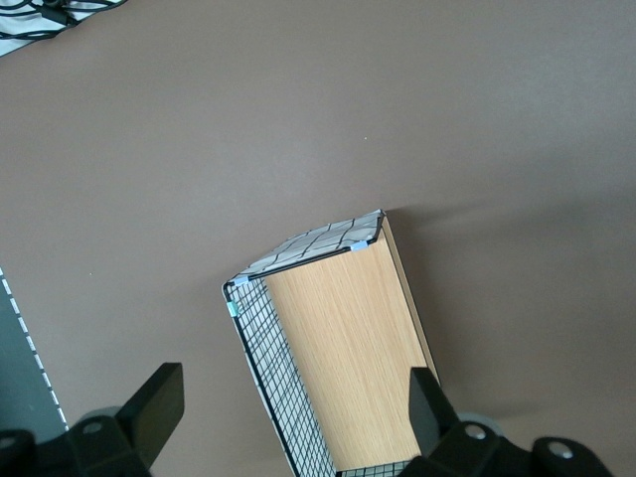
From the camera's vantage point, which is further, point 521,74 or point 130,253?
point 130,253

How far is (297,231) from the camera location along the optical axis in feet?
1.96

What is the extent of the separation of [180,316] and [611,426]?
69.0 centimetres

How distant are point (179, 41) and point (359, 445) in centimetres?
63.8

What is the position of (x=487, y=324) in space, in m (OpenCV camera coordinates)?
(0.247, 0.120, 0.569)

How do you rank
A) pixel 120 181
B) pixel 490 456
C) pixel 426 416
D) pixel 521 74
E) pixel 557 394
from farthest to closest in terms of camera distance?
pixel 120 181
pixel 557 394
pixel 521 74
pixel 426 416
pixel 490 456

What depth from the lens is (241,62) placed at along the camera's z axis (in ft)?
1.87

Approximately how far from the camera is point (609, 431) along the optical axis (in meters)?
0.57

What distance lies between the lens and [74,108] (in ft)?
2.07

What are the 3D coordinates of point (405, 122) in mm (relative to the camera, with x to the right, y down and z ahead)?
(120, -171, 544)

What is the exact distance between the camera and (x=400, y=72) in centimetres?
53.4

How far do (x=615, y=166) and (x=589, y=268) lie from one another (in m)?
0.14

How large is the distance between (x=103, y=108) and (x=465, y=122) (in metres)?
0.56

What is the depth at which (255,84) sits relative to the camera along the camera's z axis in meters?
0.57

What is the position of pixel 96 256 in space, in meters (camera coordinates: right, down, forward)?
(-0.388, 0.023, 0.664)

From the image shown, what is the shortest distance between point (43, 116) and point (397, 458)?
2.508ft

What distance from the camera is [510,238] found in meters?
0.54

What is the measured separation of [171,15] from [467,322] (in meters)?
0.64

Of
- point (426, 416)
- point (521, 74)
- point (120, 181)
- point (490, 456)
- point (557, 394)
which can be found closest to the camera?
point (490, 456)

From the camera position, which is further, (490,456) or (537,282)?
(537,282)

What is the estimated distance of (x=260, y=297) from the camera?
48.1 cm

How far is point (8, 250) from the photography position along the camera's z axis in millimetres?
685

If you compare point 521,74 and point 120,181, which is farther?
point 120,181
